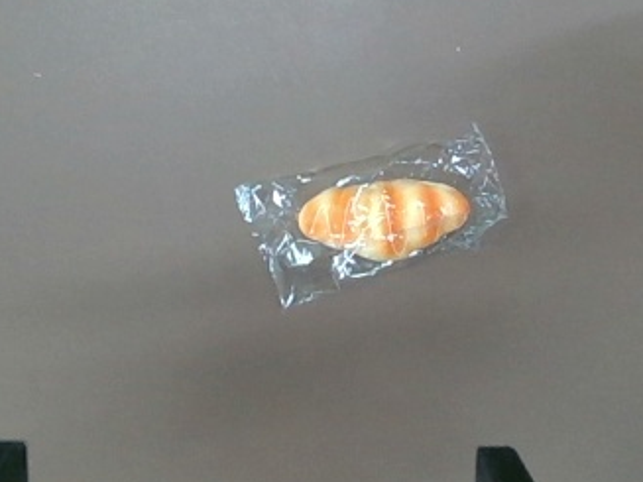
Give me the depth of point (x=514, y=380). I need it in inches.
26.1
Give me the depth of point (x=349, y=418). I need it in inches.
26.1
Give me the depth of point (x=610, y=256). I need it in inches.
25.4
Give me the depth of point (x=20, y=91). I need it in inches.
23.8
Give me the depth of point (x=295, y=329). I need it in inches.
25.5
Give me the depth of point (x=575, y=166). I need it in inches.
24.8
